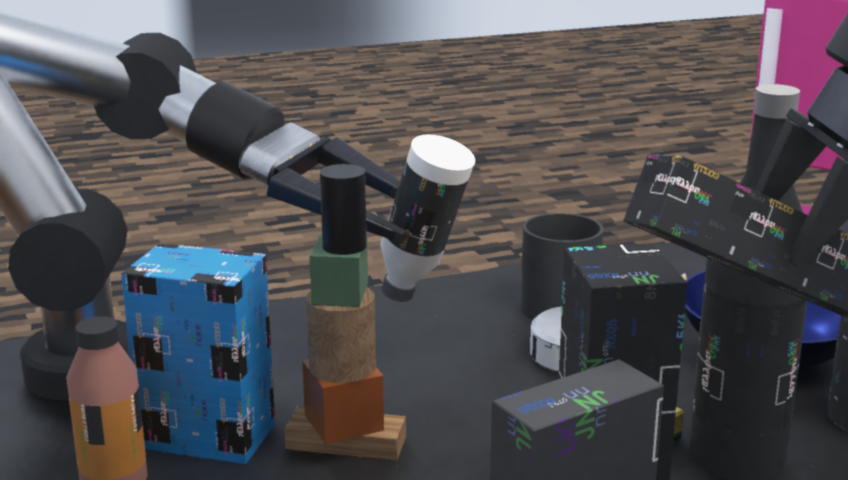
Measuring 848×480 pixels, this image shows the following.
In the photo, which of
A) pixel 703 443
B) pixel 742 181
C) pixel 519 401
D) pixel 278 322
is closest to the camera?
pixel 519 401

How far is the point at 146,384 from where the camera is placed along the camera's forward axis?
93.7 centimetres

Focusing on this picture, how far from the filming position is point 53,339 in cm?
103.7

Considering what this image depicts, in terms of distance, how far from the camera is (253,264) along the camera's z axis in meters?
0.920

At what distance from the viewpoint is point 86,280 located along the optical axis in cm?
99.8

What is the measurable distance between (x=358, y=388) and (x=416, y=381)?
5.92 inches

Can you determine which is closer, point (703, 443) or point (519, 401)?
point (519, 401)

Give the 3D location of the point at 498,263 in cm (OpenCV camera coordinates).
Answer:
(19.8, 6.2, 314.6)

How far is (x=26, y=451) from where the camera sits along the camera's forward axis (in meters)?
0.960

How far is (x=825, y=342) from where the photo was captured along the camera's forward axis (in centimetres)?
102.8

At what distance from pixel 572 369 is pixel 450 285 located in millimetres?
452

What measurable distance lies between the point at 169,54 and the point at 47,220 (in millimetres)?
200

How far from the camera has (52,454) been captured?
0.956 meters

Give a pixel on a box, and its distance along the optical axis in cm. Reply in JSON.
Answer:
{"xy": [201, 350], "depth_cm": 91.2}

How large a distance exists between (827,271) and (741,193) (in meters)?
0.083

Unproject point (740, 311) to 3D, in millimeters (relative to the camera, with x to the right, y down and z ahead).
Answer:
(232, 52, 870)

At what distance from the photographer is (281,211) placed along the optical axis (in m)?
3.517

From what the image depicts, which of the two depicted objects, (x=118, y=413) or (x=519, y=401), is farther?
(x=118, y=413)
